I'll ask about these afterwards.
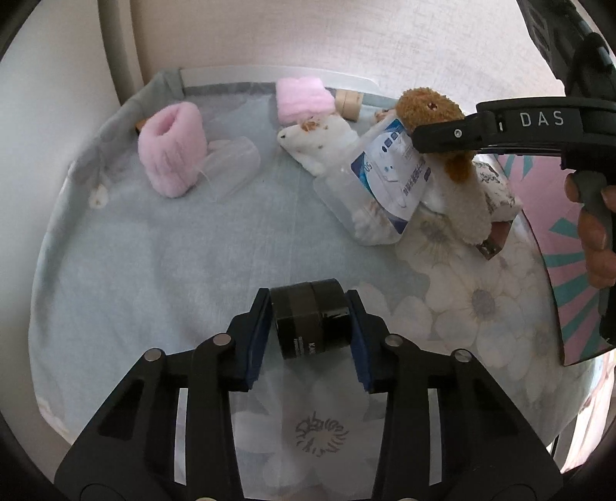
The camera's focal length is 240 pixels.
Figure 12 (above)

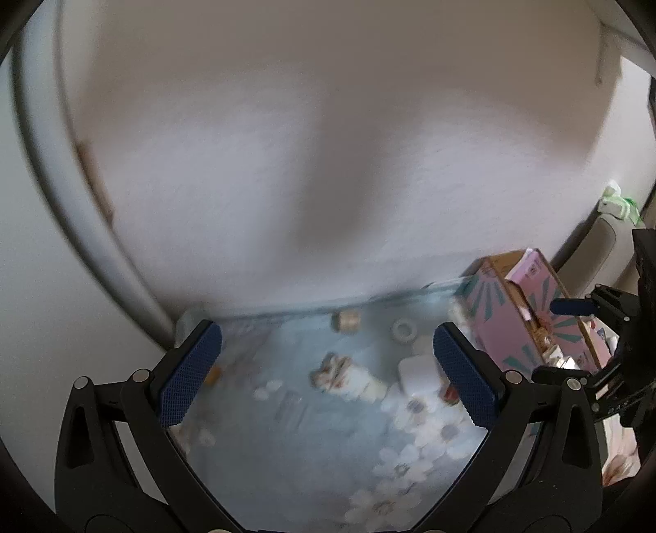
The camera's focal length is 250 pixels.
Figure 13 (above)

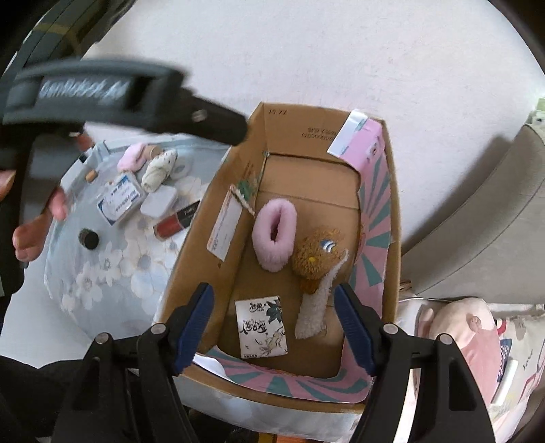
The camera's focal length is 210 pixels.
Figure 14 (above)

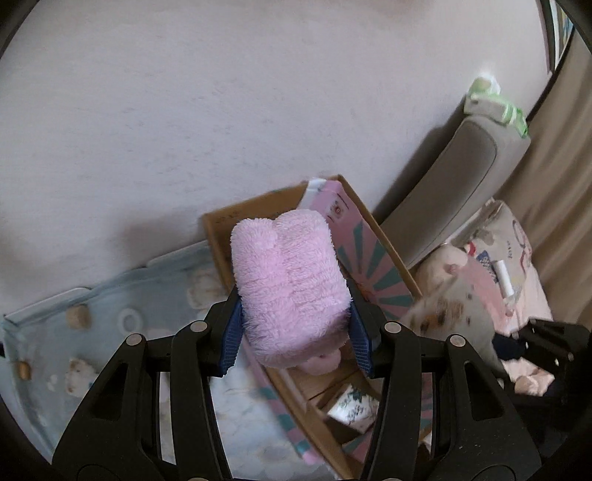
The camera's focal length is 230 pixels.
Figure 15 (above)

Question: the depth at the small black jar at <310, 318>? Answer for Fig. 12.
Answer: 9.7cm

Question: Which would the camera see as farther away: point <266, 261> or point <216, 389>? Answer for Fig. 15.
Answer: Point <216, 389>

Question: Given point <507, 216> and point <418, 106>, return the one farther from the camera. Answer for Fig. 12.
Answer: Point <507, 216>

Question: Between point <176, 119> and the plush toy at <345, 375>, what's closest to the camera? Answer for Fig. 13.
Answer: Point <176, 119>

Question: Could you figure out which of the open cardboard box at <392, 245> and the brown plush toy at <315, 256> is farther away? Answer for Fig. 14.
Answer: The brown plush toy

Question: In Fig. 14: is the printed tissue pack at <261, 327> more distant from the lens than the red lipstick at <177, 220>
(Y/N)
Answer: N

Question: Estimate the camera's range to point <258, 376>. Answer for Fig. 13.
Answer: 30.2cm

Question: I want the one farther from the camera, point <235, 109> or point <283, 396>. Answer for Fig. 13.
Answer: Point <283, 396>

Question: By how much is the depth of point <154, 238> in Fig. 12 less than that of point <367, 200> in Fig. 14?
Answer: 9.4cm

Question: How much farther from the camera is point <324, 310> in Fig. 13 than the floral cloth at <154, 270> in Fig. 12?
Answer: 24.7cm

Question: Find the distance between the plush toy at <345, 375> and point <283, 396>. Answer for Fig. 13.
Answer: 8.6cm

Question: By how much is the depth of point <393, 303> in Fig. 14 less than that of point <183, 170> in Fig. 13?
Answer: 6.8cm

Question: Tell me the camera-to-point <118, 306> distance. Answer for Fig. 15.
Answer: 20.0cm

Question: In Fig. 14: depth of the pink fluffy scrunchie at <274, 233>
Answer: 22.2cm

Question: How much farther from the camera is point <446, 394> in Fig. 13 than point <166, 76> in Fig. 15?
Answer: 19.3cm

